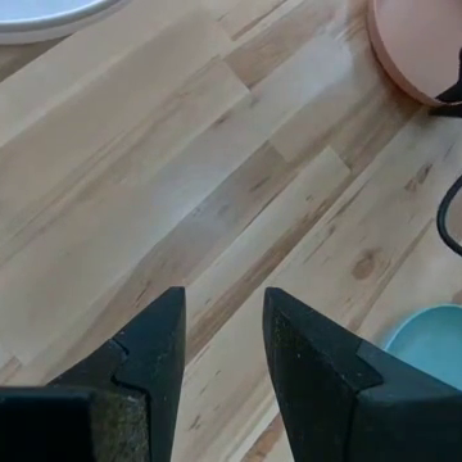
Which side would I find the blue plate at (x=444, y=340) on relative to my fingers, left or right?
Right for the blue plate at (x=444, y=340).
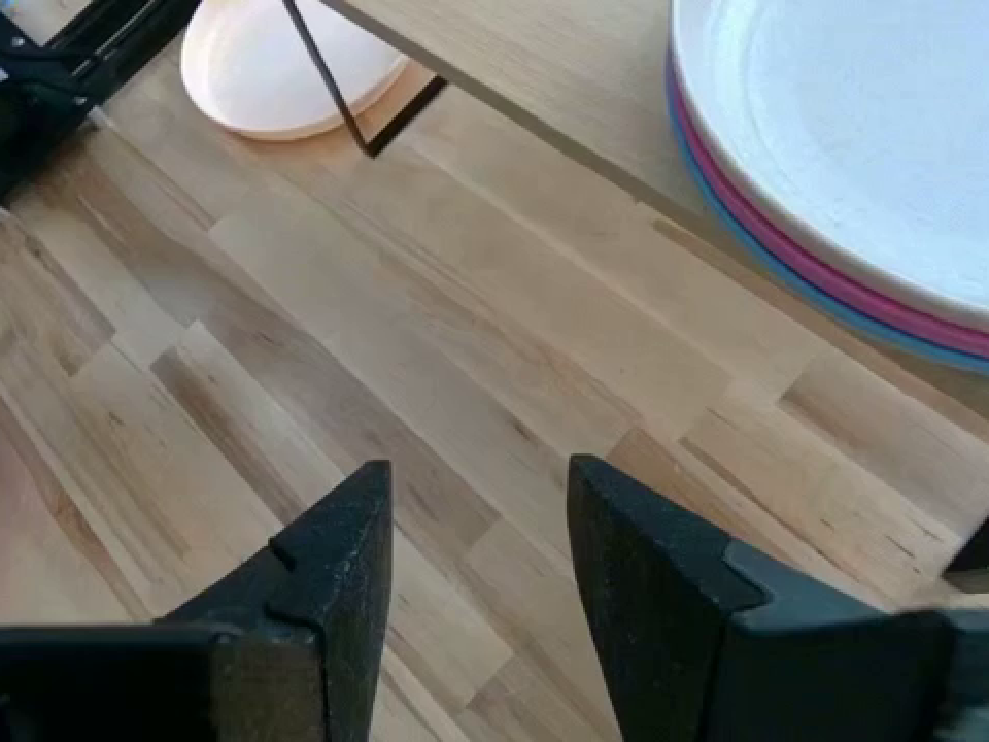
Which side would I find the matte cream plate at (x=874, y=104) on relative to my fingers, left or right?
Right for the matte cream plate at (x=874, y=104).
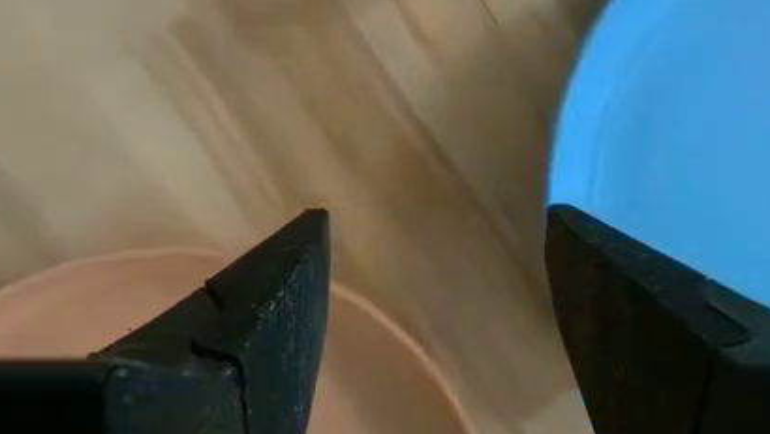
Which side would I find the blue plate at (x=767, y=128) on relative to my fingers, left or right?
Right for the blue plate at (x=767, y=128).
